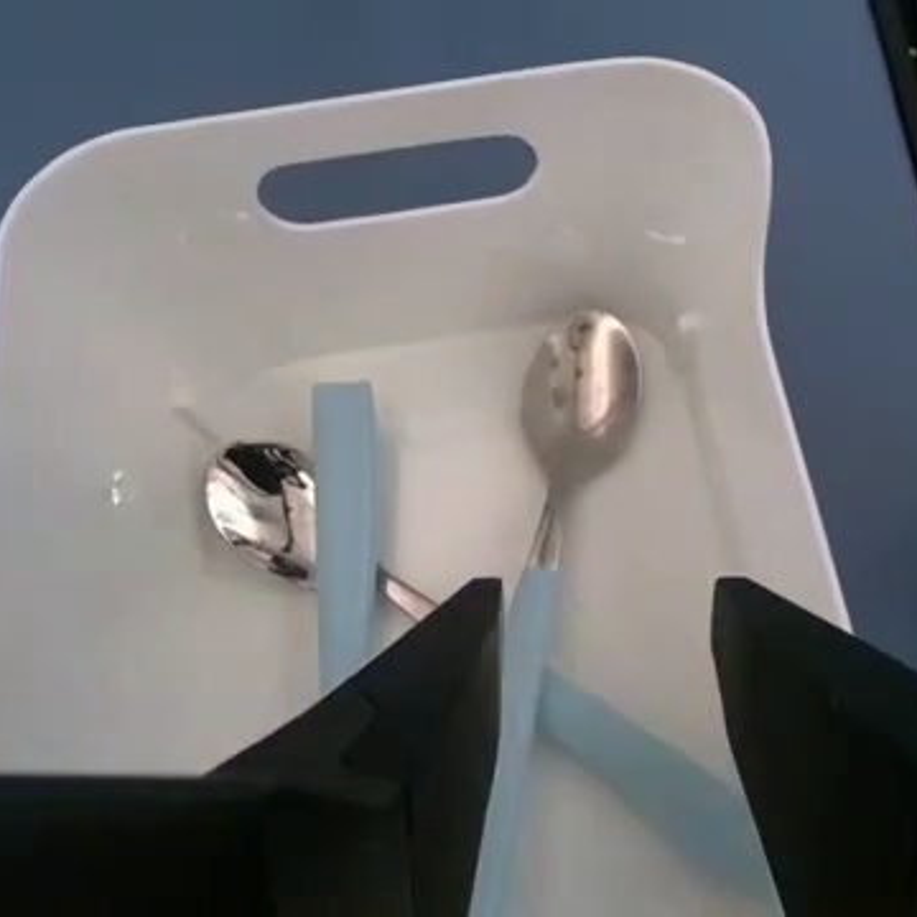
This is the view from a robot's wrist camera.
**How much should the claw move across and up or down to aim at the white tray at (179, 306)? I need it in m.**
left: 0.09, then up: 0.03

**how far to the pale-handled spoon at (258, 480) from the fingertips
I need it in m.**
0.12

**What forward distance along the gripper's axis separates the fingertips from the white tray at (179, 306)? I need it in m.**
0.09

